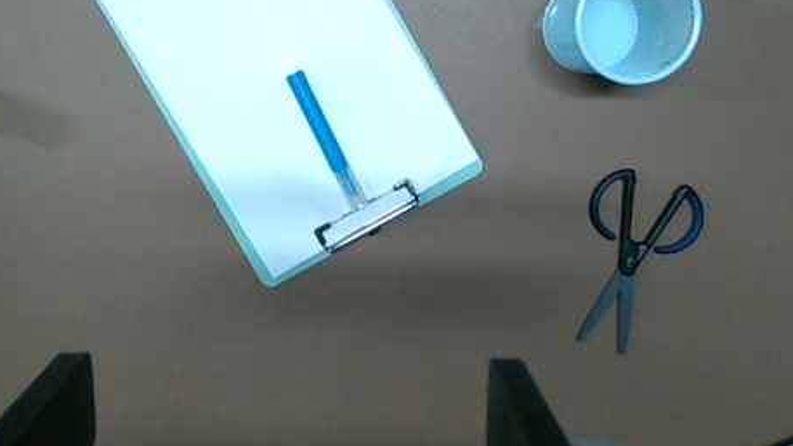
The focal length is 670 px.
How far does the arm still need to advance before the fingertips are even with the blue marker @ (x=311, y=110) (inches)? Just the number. 16.3
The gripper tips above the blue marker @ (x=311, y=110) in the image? no
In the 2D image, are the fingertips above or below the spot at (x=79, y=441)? above
